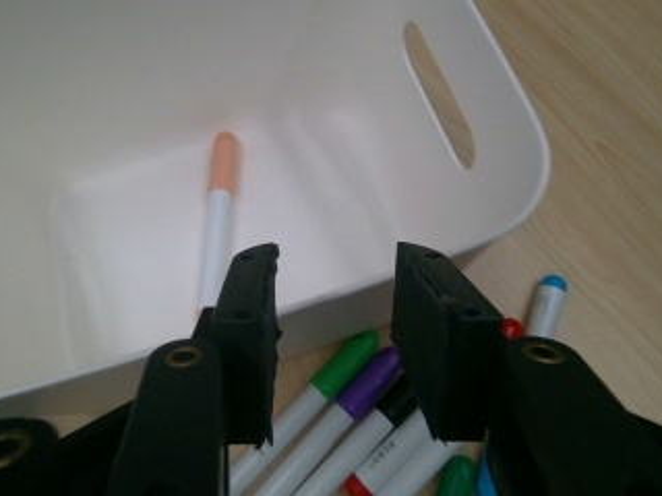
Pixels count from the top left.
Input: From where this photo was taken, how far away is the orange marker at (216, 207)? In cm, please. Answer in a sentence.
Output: From the lens, the orange marker at (216, 207) is about 29.3 cm away.
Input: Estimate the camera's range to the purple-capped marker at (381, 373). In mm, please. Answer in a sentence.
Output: The camera sees the purple-capped marker at (381, 373) at a depth of 255 mm.
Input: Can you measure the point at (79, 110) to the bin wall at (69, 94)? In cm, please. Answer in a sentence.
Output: The point at (79, 110) and the bin wall at (69, 94) sit about 1.3 cm from each other.
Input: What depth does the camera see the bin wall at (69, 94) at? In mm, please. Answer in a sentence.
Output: Along the camera's viewing axis, the bin wall at (69, 94) is 250 mm out.
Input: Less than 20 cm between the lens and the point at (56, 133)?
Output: No
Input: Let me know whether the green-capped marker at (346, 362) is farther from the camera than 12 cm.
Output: Yes
